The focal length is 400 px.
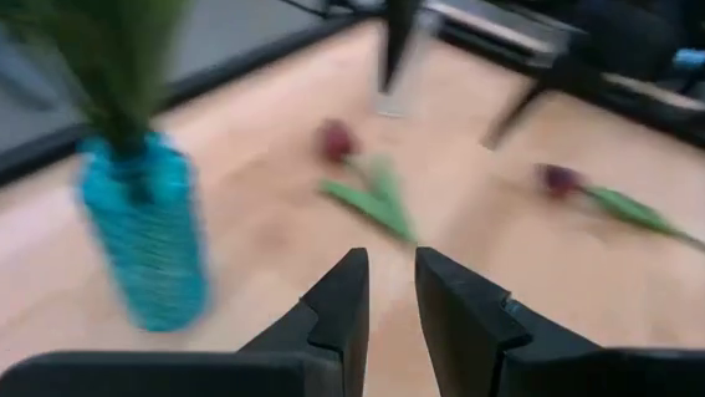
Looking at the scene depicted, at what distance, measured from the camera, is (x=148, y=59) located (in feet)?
0.51

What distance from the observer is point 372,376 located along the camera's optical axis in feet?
0.88

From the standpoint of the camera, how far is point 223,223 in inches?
13.24

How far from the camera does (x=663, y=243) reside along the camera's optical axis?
422 mm

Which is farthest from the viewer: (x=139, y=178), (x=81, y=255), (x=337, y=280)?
(x=81, y=255)

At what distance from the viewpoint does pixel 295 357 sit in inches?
1.40

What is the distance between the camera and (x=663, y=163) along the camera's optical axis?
540 millimetres

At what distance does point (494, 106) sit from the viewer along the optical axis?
22.44 inches

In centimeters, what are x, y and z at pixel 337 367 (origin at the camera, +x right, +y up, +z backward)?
(-0.2, -2.3, -5.6)

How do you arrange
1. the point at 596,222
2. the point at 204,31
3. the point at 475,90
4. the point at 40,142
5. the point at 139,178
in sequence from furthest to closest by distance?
the point at 204,31 > the point at 475,90 > the point at 596,222 > the point at 40,142 > the point at 139,178

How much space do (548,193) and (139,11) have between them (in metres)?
0.43

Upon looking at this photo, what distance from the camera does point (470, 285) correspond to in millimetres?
79

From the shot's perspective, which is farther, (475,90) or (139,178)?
(475,90)

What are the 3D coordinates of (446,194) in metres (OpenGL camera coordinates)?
(0.097, 0.004, -0.414)

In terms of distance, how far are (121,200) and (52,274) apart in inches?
5.64

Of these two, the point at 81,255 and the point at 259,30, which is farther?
the point at 259,30

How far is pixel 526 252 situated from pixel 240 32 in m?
2.45

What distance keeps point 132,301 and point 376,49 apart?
20.44 inches

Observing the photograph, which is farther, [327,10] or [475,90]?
[327,10]

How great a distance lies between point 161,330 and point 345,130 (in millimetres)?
250

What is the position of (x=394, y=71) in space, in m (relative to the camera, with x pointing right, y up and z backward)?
(0.030, 0.089, -0.284)

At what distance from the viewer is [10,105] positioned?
163.2cm

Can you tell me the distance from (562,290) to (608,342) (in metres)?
0.05
